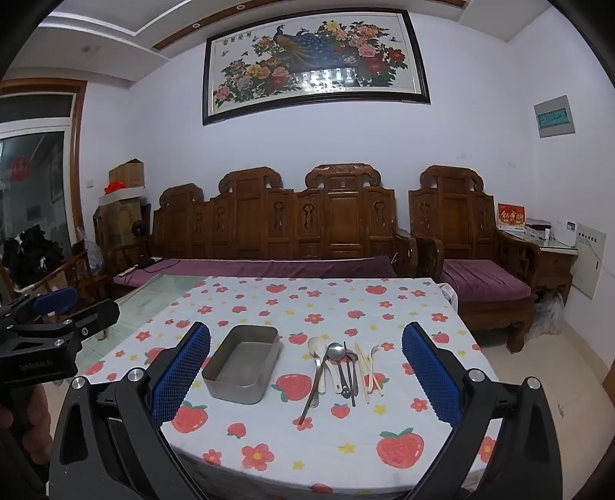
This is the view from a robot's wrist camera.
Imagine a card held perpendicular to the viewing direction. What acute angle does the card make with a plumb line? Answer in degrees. 15
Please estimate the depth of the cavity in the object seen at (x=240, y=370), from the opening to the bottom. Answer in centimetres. 5.1
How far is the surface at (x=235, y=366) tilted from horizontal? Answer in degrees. 1
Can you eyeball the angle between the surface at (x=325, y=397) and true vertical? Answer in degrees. 90
